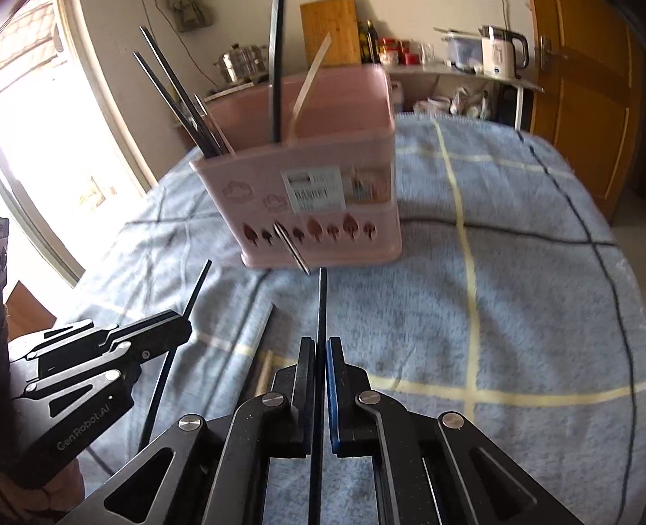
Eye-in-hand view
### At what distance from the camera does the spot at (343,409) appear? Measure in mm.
About 71 mm.

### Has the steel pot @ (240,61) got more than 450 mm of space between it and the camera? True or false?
True.

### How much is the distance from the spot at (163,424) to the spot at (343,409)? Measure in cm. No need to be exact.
About 17 cm.

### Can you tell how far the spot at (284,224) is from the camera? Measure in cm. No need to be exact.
About 21 cm.

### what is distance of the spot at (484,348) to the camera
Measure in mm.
About 144 mm.

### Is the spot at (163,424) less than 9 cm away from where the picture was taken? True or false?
False.

